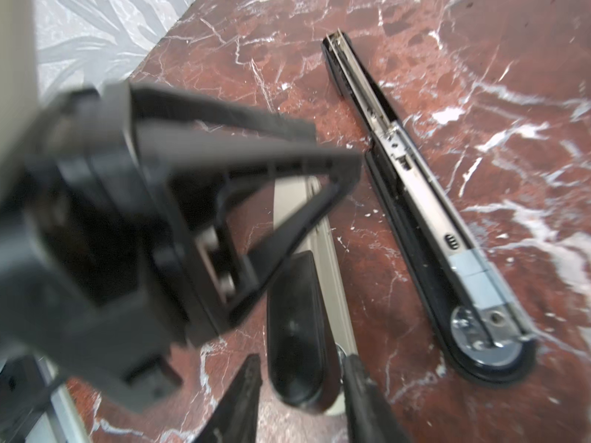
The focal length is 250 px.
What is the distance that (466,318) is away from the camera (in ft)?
0.417

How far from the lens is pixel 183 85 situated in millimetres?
379

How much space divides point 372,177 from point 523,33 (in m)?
0.171

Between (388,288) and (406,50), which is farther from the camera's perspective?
(406,50)

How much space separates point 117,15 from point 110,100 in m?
0.599

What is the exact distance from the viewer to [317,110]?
0.253m

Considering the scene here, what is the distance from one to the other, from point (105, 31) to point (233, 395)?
0.658m

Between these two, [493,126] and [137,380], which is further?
[493,126]

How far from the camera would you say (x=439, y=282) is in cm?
14.1

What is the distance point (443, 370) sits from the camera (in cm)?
13.3

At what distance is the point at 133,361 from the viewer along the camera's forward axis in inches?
2.46

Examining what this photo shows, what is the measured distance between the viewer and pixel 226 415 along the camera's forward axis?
2.55 inches

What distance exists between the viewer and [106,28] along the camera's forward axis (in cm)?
48.1

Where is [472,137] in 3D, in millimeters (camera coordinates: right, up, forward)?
(130, 58, 181)

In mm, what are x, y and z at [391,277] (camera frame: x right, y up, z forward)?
(63, -34, 161)

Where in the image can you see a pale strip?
(322, 237)

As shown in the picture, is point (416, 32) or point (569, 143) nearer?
point (569, 143)

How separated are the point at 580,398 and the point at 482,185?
0.364ft
